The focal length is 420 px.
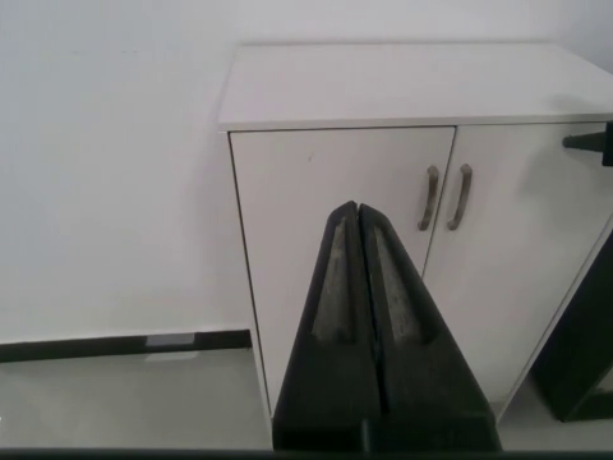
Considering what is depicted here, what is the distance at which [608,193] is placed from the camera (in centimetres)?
47.5

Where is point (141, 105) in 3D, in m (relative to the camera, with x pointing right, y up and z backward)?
(-0.239, 0.181, -0.617)

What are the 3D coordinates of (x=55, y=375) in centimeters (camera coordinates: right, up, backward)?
(-56.2, -32.6, -94.7)

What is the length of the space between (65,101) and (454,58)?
21.29 inches

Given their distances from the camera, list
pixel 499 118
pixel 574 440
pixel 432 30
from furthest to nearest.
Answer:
1. pixel 574 440
2. pixel 432 30
3. pixel 499 118

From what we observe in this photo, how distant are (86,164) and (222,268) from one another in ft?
1.01

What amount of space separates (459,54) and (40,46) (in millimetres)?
552

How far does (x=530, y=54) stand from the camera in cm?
54.6

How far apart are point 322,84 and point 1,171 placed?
1.786 ft

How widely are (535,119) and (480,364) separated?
0.45 m

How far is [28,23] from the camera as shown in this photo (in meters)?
0.54

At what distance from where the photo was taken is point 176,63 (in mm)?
581

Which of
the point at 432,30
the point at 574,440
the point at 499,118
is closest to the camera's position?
the point at 499,118

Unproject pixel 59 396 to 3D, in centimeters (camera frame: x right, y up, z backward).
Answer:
(-53.2, -36.0, -90.9)

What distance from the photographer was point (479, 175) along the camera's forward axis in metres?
0.45

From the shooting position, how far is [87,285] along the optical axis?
0.85 metres

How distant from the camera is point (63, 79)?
0.59 meters

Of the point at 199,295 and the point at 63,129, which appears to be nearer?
the point at 63,129

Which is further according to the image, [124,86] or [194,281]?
[194,281]

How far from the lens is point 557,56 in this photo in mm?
544

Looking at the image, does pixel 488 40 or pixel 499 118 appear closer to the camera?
pixel 499 118

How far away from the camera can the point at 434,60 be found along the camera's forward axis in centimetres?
52.3

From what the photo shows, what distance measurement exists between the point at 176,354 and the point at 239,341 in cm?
15.1
